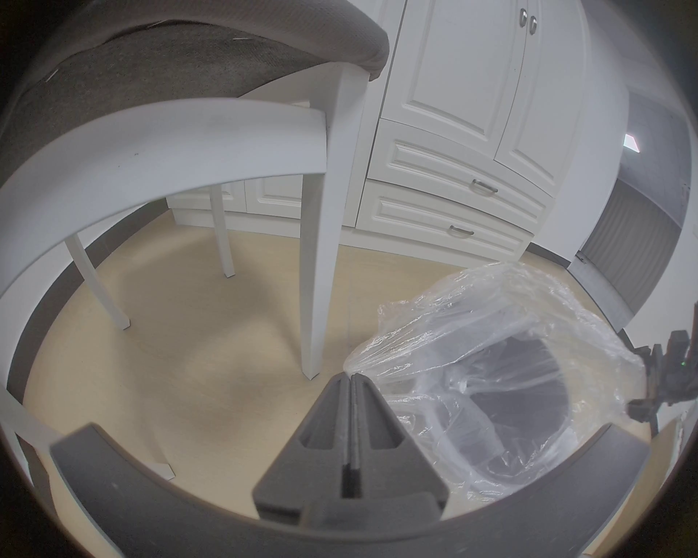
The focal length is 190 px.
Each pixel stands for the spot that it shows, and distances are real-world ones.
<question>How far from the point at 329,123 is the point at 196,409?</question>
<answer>approximately 443 mm</answer>
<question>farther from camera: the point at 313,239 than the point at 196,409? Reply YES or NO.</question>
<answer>NO</answer>
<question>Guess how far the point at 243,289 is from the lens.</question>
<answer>approximately 470 mm</answer>
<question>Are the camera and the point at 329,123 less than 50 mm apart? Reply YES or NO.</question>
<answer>NO</answer>
